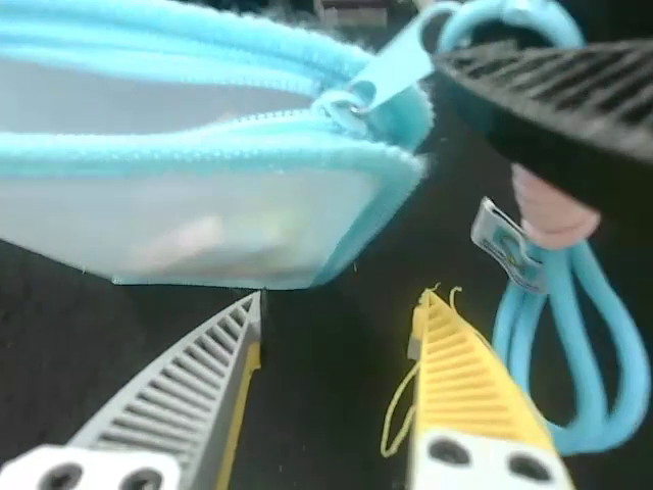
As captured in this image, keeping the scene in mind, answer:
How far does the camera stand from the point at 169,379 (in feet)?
0.327

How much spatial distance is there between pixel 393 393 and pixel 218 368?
17.4 centimetres

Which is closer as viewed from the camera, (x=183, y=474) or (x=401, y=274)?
(x=183, y=474)

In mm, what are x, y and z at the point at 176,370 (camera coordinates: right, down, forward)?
(-31, 29, 102)

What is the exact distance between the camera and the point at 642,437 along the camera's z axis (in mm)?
248

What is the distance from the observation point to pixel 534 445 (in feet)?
0.262

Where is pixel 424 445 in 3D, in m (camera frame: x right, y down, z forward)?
(0.018, 0.034, 0.077)

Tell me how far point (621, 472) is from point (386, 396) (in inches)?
4.92

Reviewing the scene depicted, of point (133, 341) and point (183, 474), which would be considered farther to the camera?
point (133, 341)

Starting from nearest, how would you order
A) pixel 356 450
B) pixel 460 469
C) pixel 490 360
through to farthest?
pixel 460 469 < pixel 490 360 < pixel 356 450

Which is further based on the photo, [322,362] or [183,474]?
[322,362]

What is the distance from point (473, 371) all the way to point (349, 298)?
7.57 inches

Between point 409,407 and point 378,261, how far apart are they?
9.8 centimetres

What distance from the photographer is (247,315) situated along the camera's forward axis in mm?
127

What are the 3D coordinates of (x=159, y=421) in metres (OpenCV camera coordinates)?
(-0.030, 0.035, 0.090)

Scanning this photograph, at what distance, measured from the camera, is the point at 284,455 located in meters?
0.238

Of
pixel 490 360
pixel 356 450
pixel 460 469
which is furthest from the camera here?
pixel 356 450

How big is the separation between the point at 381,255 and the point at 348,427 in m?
0.116

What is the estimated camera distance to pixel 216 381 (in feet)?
0.335

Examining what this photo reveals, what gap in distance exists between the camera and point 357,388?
0.849ft

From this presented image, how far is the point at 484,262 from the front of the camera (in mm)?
314

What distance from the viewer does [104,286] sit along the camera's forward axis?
0.947 ft

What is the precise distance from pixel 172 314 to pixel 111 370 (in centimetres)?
4.3
